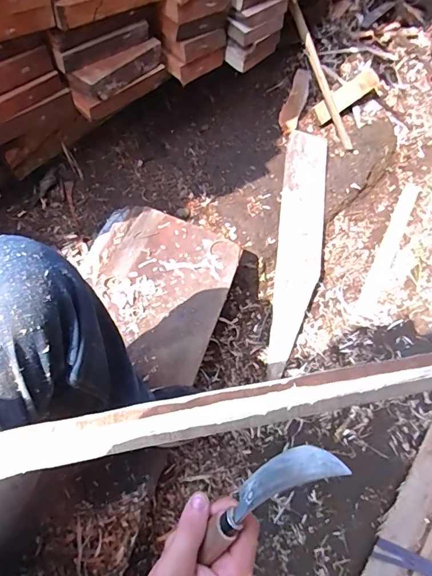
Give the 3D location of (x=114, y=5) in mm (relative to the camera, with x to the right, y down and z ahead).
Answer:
(-180, -497, 748)

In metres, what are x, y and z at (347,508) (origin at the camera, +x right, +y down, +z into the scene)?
(0.256, 0.429, 0.828)

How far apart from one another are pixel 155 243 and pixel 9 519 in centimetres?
55.6

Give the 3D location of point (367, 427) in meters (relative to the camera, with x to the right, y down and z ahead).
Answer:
(0.327, 0.302, 0.919)

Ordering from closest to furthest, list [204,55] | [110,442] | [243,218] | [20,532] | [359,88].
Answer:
[110,442] → [20,532] → [204,55] → [243,218] → [359,88]

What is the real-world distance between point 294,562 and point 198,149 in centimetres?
97.0

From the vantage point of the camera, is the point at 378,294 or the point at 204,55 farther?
the point at 378,294

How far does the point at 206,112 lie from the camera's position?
3.888ft

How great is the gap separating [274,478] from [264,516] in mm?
655

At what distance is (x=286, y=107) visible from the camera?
48.82 inches

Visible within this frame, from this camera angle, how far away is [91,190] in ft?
3.408

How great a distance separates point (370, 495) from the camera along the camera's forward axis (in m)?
0.831

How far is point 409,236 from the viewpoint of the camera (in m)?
1.212

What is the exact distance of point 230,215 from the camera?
1094 millimetres

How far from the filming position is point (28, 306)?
1.169 feet

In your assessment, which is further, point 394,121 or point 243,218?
point 394,121

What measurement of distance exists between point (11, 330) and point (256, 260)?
2.445ft

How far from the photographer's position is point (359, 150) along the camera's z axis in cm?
121.5

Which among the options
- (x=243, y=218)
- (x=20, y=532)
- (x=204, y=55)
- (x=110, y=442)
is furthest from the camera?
(x=243, y=218)

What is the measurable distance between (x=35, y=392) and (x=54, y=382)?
0.019 m

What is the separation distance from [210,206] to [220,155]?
6.53 inches

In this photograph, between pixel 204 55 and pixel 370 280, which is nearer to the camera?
pixel 204 55

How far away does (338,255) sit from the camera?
1163mm
